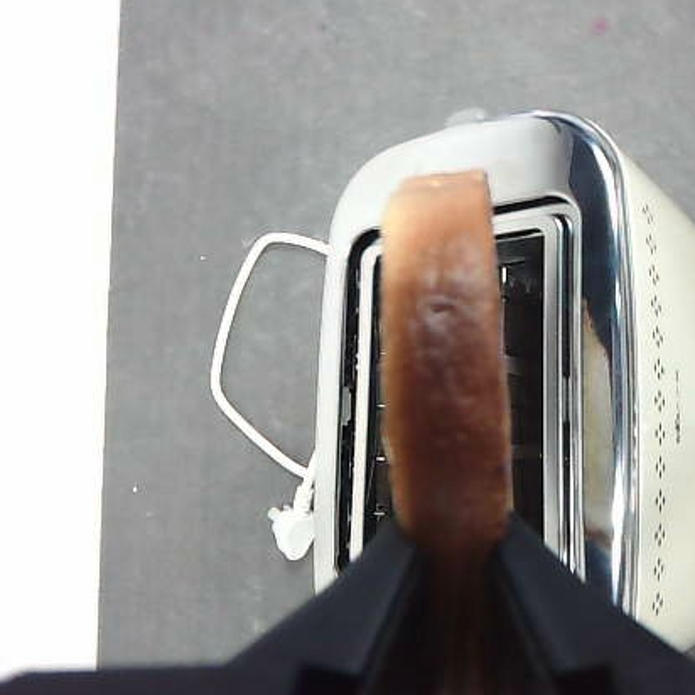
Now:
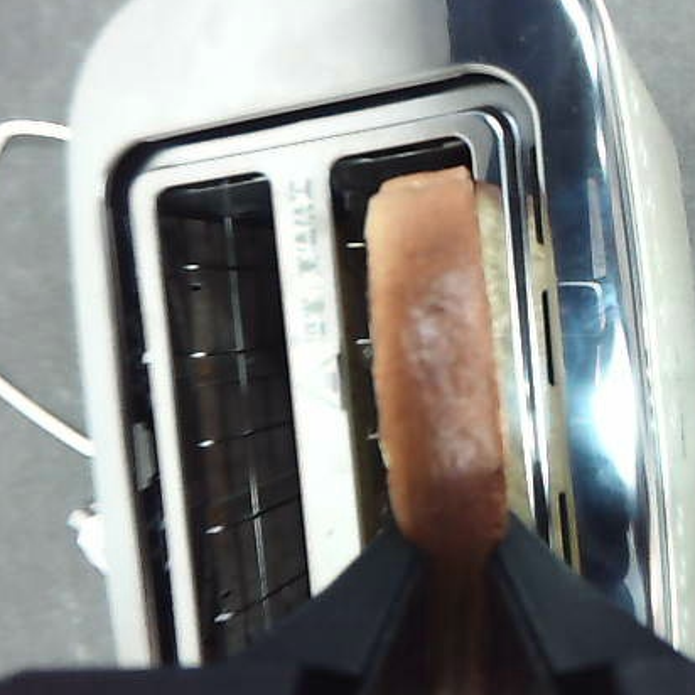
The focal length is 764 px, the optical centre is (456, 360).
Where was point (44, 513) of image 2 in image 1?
[247, 512]
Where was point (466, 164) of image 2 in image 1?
[541, 245]
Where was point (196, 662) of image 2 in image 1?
[360, 535]
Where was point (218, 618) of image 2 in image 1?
[376, 514]
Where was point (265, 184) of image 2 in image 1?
hidden
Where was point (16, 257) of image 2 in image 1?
[260, 324]
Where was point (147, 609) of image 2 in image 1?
[336, 501]
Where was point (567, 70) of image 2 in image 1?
[599, 196]
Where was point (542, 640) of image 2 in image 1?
on the gripper
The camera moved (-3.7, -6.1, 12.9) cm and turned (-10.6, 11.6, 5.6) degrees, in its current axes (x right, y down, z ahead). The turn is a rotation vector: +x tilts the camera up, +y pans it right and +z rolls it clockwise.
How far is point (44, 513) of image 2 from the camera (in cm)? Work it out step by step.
Match in image 1: (247, 512)
Lens distortion: small
With the camera's turn undone = (247, 512) rotated by (10.6, -11.6, -5.6) degrees = (86, 403)
Disparity in y = 403 - 513 = -110 px
Pixels from centre = 403 - 360 = 43 px
Depth = (focal length * move down - pixels from centre * move ahead) / disparity = (764 * (-6.1) - 43 * 12.9) / (-110) = (-4660.4 - 554.7) / (-110) = -5215.1 / (-110) = 47.4 cm
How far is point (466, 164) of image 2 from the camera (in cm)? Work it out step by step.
Match in image 1: (541, 245)
Lens distortion: small
With the camera's turn undone = (541, 245) rotated by (10.6, -11.6, -5.6) degrees = (367, 94)
Disparity in x = 367 - 466 = -99 px
Pixels from centre = 367 - 456 = -89 px
Depth = (focal length * move right - pixels from centre * move ahead) / disparity = (764 * (-3.7) - (-89) * 12.9) / (-99) = (-2826.8 - (-1148.1)) / (-99) = -1678.7 / (-99) = 17.0 cm
